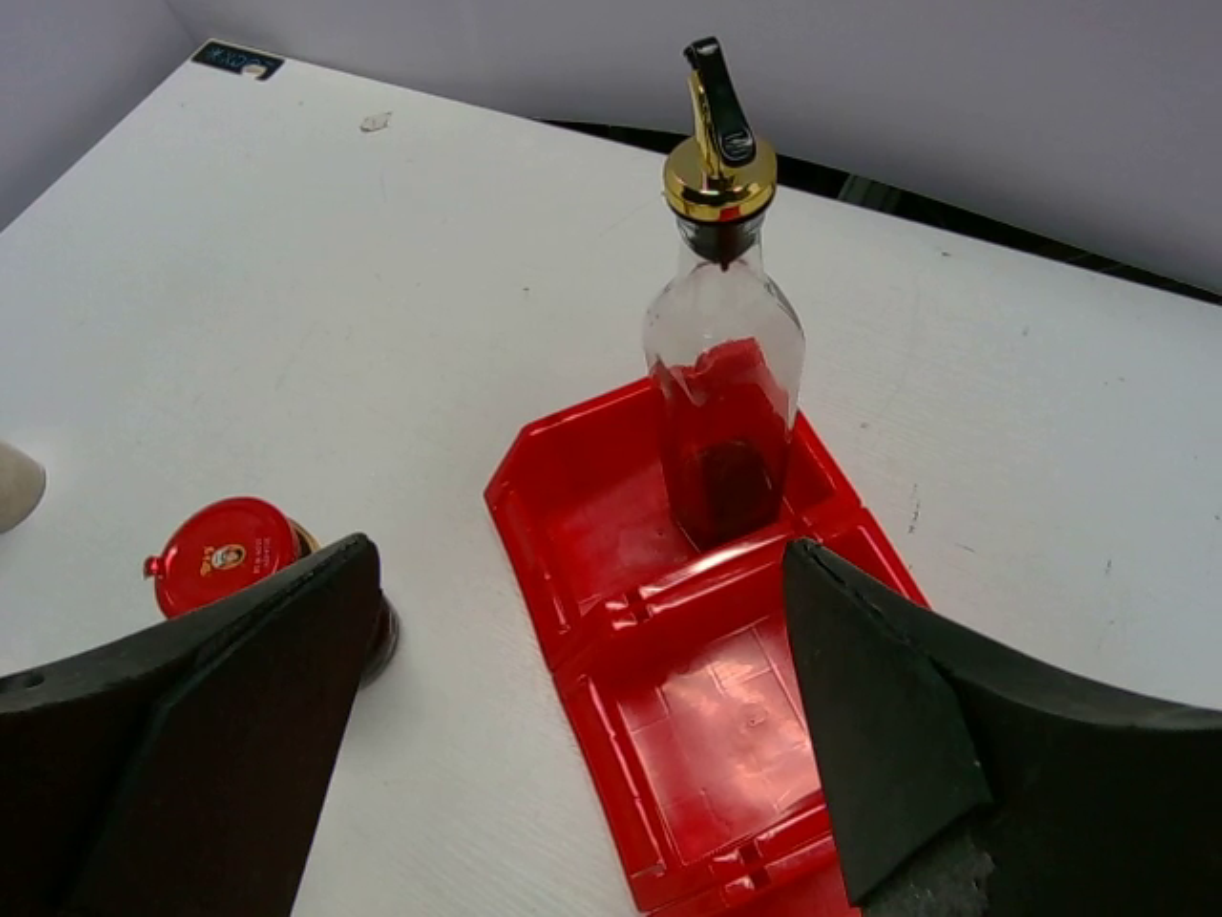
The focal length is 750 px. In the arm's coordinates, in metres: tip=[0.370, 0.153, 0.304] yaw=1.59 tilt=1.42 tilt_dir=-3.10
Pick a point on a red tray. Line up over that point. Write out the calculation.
Red tray: at (663, 640)
Where the gripper would land: (670, 772)
Offset right in the image ≈ 0.001 m
Offset up in the image ≈ 0.058 m
Image right, in the arm's axes = (cos(yaw), sin(yaw)) = (cos(1.59), sin(1.59)) = (-0.019, 1.000)
Image up, in the arm's axes = (-sin(yaw), cos(yaw)) = (-1.000, -0.019)
Move = offset right · image right + offset up · image up = 0.001 · (-0.019, 1.000) + 0.058 · (-1.000, -0.019) = (-0.058, 0.000) m
New position = tip + move = (0.370, 0.153) + (-0.058, 0.000) = (0.312, 0.153) m
Length of the move = √((-0.058)² + 0.000²) = 0.058 m
Already lined up (within 0.02 m)? 0.058 ≥ 0.02, so no
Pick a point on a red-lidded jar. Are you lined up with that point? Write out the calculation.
Red-lidded jar: at (239, 539)
Where the gripper would land: (670, 772)
Offset right in the image ≈ -0.185 m
Offset up in the image ≈ 0.083 m
Image right, in the arm's axes = (cos(yaw), sin(yaw)) = (cos(1.59), sin(1.59)) = (-0.019, 1.000)
Image up, in the arm's axes = (-sin(yaw), cos(yaw)) = (-1.000, -0.019)
Move = offset right · image right + offset up · image up = -0.185 · (-0.019, 1.000) + 0.083 · (-1.000, -0.019) = (-0.079, -0.187) m
New position = tip + move = (0.370, 0.153) + (-0.079, -0.187) = (0.291, -0.034) m
Length of the move = √((-0.079)² + (-0.187)²) = 0.203 m
Lined up (within 0.02 m)? 0.203 ≥ 0.02, so no
